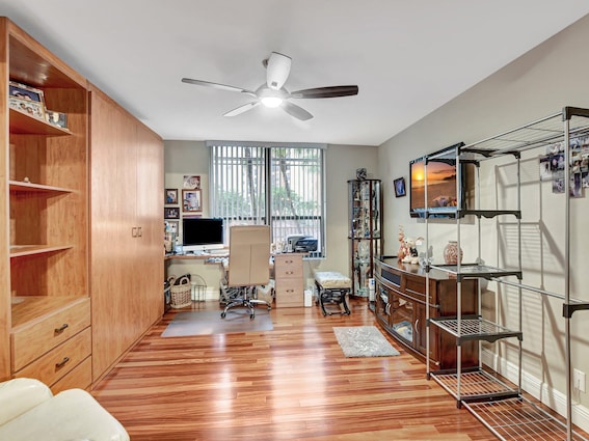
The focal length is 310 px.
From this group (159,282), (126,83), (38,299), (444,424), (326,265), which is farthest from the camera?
(326,265)

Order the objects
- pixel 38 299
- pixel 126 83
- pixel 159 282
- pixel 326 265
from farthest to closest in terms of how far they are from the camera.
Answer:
1. pixel 326 265
2. pixel 159 282
3. pixel 126 83
4. pixel 38 299

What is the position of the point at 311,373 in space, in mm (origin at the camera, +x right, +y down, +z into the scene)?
(146, 1302, 2627)

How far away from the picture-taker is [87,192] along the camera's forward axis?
2.45 m

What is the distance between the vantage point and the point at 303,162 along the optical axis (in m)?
5.18

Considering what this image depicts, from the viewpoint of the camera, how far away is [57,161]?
2.43 metres

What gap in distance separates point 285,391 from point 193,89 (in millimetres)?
2787

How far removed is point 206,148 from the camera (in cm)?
502

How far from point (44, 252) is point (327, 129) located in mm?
3355

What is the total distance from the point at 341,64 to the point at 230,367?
2.74m

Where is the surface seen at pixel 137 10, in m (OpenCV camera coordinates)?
(-0.93, -1.24, 1.87)

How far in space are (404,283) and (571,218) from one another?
57.5 inches

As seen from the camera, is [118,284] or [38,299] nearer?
[38,299]

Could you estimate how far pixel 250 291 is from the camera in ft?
15.8

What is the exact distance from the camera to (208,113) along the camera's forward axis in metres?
3.68

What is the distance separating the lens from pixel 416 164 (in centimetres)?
378

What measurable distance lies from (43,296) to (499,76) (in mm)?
3993

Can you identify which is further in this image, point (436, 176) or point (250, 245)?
point (250, 245)

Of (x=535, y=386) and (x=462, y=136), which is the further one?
(x=462, y=136)

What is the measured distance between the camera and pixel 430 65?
245cm

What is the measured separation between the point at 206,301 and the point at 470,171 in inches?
161

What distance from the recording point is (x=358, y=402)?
220cm

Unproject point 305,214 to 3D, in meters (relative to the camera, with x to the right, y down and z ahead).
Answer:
(0.20, -0.11, 5.23)
